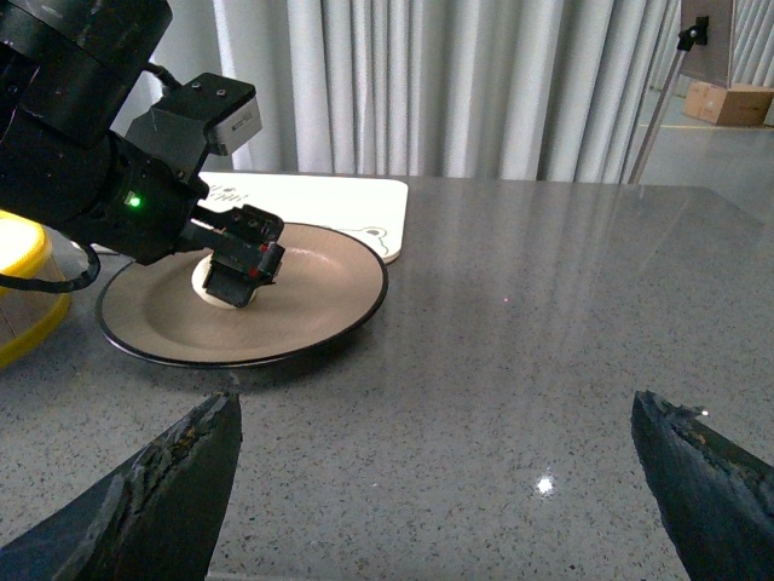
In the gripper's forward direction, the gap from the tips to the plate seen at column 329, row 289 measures 289 mm.
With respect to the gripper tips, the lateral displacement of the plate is 59 mm left.
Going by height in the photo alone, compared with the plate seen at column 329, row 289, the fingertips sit lower.
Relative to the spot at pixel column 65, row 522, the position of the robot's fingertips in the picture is higher.
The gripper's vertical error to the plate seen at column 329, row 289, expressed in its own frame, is 135 mm down.
